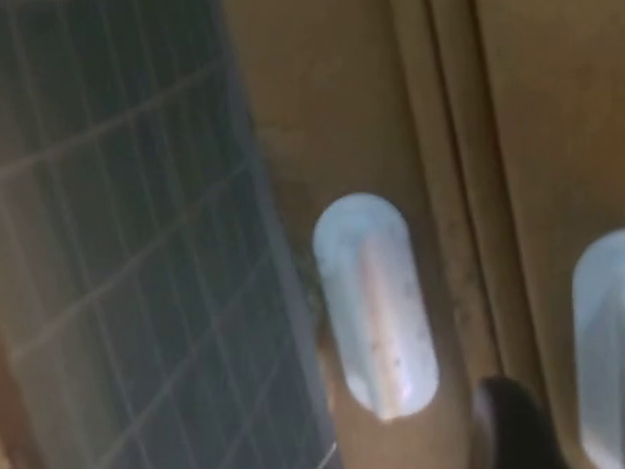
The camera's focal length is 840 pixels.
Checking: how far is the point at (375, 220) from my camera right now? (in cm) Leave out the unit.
12.6
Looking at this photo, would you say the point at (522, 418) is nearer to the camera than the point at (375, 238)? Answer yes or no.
yes
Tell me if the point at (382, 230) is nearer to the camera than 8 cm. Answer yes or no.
no
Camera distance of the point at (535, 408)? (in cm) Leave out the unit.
10.0
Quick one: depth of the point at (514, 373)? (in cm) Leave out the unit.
12.9
